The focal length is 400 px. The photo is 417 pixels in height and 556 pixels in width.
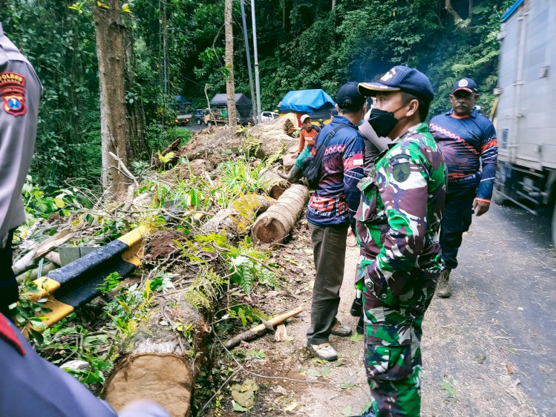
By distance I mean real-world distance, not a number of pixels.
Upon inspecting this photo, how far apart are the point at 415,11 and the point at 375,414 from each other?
27729mm

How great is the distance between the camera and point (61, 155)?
10857 mm

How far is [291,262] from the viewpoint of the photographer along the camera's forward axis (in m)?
5.91

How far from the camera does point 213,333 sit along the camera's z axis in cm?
360

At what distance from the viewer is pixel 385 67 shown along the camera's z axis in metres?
27.6

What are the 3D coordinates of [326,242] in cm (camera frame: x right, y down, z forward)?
(44, 30, 358)

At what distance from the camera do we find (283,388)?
3234 millimetres

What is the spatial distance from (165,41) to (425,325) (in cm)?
1497

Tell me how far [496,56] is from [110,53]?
1918 centimetres

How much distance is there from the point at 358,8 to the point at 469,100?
29853 mm

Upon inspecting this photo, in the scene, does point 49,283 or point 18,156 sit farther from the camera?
point 49,283

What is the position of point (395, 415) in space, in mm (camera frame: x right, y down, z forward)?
(626, 1108, 2140)

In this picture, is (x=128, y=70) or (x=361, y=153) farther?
(x=128, y=70)

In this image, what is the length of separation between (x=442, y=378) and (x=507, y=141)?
5.11 meters

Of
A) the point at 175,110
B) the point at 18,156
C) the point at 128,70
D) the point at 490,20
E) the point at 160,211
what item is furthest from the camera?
the point at 490,20

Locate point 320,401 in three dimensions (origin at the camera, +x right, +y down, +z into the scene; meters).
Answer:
(0.33, 1.48, 3.08)

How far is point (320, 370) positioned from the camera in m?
3.47

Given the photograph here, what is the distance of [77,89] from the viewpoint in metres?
11.7

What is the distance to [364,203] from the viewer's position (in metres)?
2.27

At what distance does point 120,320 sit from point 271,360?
1.48m

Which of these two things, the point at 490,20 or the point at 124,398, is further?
the point at 490,20

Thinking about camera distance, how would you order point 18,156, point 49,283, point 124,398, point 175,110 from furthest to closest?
1. point 175,110
2. point 49,283
3. point 124,398
4. point 18,156

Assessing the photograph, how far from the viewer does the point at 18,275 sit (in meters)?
3.87
